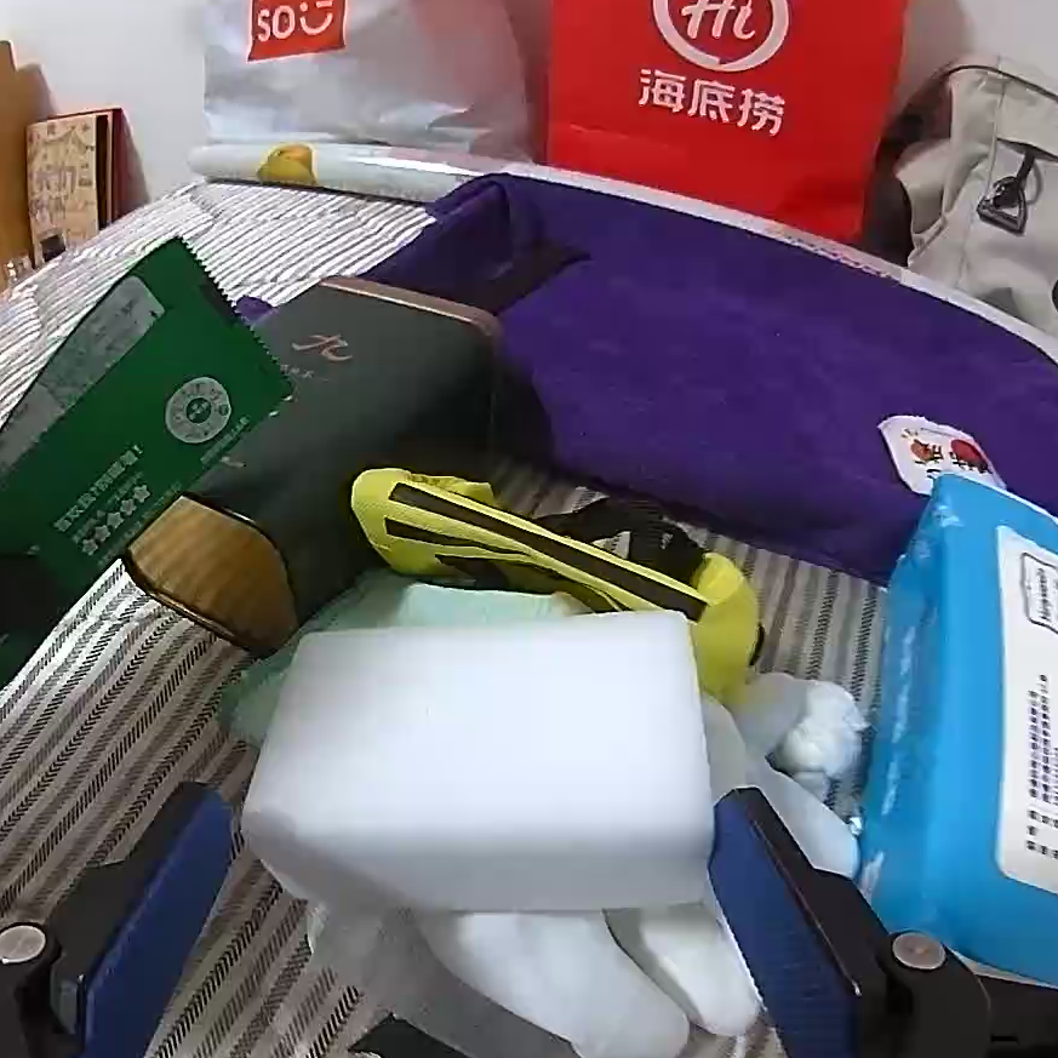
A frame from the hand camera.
**Question:** If you walked around to the far side and faced the camera, would the white foam block at (525, 766) be on your left or right relative to the blue tissue pack?
(A) right (B) left
**Answer:** A

**Question:** Would pushing the blue tissue pack to the left, as seen from the camera, move it toward the white foam block at (525, 766)?
(A) yes (B) no
**Answer:** A

